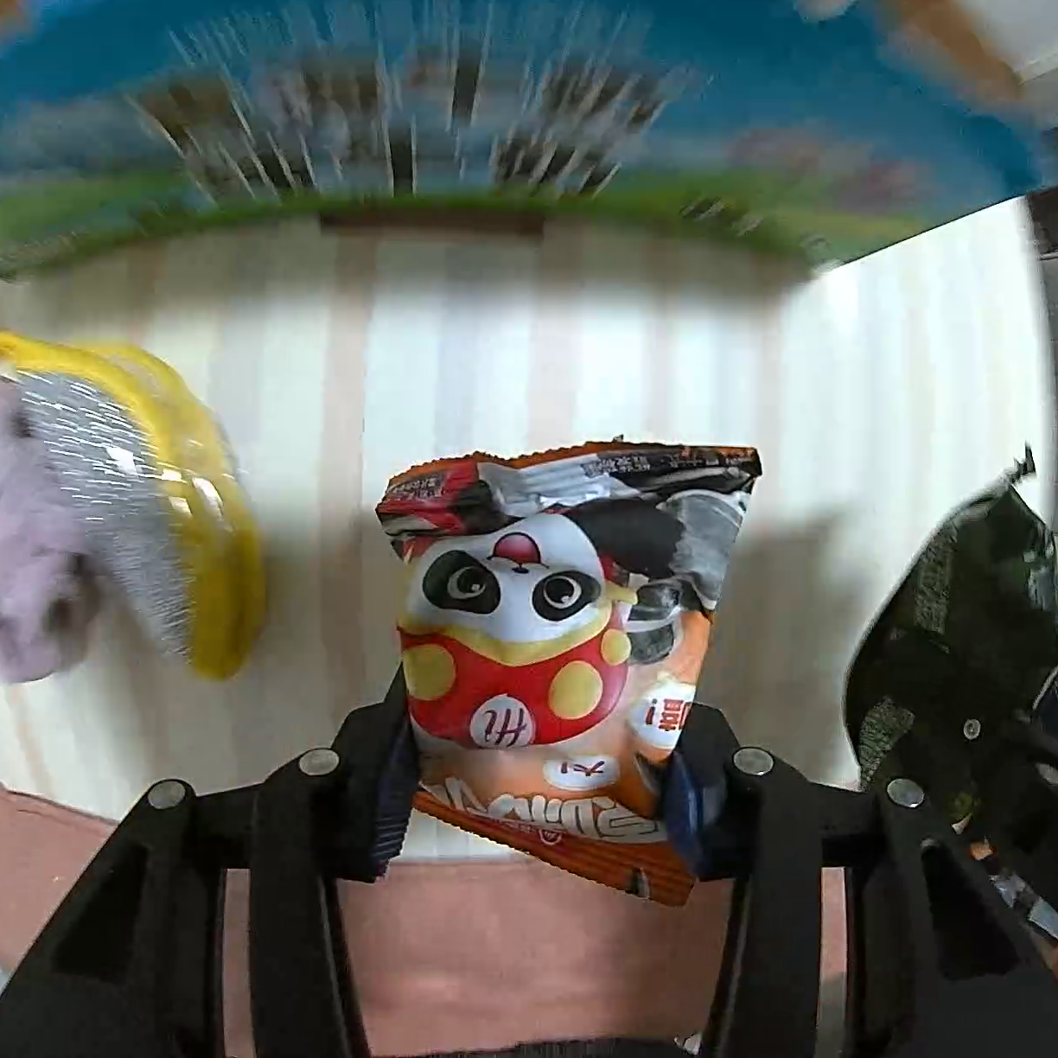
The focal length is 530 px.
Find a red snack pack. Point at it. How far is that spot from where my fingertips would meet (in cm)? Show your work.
Where the fingertips would meet: at (532, 658), depth ≈ 13.1 cm
Red snack pack: at (564, 580), depth ≈ 7.9 cm
Forward = object depth − fingertip depth = 7.9 − 13.1 = -5.2 cm
Right of the fingertips ≈ 0.5 cm
Down from the fingertips ≈ -2.6 cm
Straight-line distance = √(forward² + right² + down²) = √((-5.2)² + 0.5² + (-2.6)²) = 5.8 cm
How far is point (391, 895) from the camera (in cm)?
14.3
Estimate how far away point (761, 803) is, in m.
0.066
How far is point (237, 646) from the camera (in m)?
0.127
